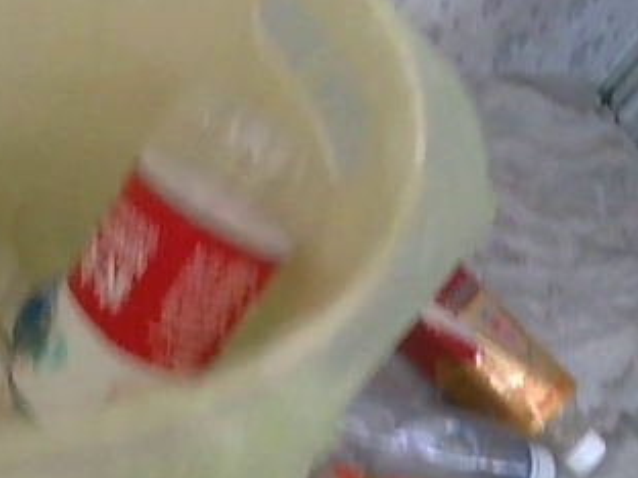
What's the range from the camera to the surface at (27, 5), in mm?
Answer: Depth: 345 mm.
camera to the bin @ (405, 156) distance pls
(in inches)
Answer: Around 9.1 in.
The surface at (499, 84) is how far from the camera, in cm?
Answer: Roughly 84.4 cm.
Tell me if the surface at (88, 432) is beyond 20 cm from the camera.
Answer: No.
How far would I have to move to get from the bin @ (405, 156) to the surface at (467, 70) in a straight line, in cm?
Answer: roughly 63.8 cm
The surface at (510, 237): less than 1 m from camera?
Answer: Yes.
